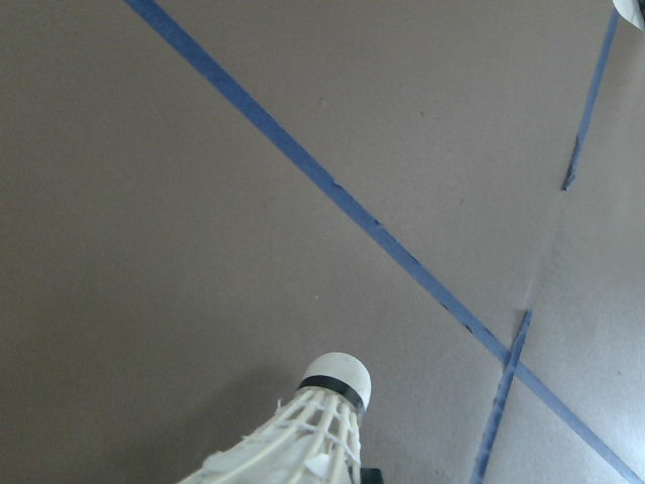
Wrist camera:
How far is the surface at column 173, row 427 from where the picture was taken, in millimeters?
Its depth is about 176 mm.
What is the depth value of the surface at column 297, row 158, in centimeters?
Somewhere near 23 cm.
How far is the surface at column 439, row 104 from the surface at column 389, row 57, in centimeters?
approx 5 cm
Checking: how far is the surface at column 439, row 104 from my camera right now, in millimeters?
296 mm from the camera.
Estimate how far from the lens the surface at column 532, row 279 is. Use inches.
Looks like 13 in.
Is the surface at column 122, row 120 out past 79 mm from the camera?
yep
